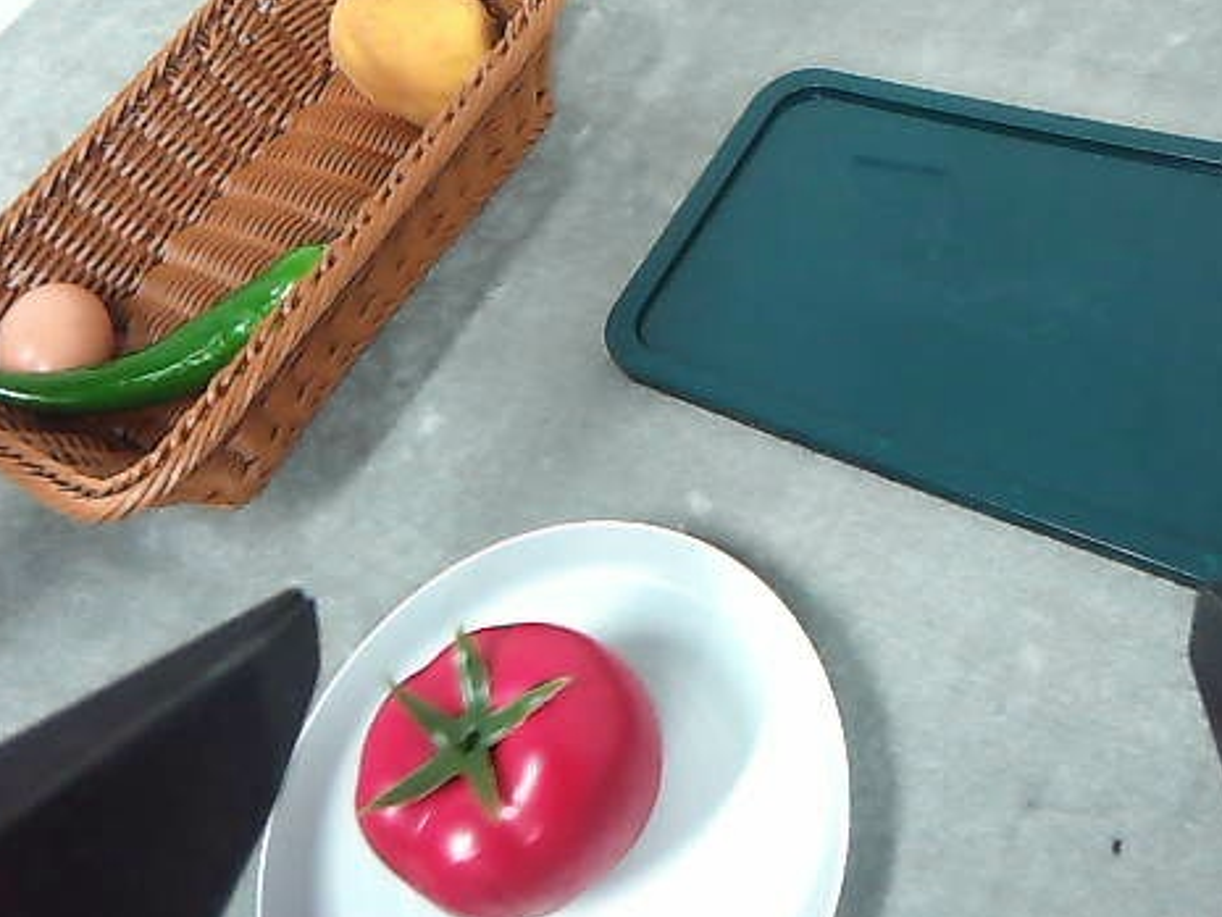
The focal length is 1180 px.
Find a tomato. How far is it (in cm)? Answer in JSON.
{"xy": [513, 758], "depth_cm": 31.6}
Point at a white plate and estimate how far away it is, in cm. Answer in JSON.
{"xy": [729, 881], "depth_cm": 33.6}
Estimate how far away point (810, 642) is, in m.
0.37
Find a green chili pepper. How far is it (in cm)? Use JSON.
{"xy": [174, 369], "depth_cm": 47.2}
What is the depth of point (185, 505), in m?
0.48
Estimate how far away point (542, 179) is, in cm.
52.8
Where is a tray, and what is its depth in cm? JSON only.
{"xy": [1133, 342], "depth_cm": 39.7}
